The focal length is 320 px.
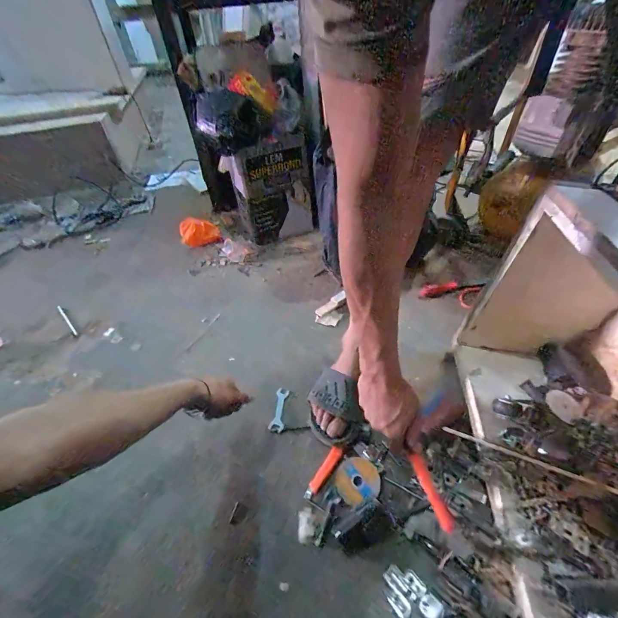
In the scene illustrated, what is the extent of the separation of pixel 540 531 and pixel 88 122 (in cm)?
280.9

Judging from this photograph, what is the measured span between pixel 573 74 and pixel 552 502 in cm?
81.0

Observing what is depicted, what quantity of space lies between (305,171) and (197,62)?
45.5 cm

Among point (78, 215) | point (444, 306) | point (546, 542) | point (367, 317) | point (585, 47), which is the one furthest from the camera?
point (78, 215)

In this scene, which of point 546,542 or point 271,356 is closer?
point 546,542

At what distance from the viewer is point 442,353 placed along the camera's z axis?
121.4 cm

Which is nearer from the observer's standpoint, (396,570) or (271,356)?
(396,570)

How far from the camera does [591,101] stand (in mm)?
664

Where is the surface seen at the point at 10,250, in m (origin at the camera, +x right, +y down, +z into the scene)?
(-1.201, -0.235, 1.295)

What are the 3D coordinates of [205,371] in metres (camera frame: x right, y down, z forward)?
(-0.250, 0.151, 0.777)

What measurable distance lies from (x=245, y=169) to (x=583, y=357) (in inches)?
38.55

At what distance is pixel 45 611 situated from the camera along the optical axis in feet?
1.428

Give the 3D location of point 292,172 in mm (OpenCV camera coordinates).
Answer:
(-56, -464, 1090)

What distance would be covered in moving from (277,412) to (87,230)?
1268 millimetres

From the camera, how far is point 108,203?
1.488 m

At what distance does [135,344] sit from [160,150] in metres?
1.850

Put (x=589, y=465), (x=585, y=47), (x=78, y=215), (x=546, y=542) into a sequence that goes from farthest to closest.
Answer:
1. (x=78, y=215)
2. (x=585, y=47)
3. (x=589, y=465)
4. (x=546, y=542)

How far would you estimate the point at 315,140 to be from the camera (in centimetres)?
107.6

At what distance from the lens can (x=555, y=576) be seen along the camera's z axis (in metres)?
0.419

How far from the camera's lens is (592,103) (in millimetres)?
666

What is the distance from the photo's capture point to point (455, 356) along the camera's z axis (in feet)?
2.338

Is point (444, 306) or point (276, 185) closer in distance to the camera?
point (276, 185)

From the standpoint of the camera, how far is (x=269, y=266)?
1.088 m
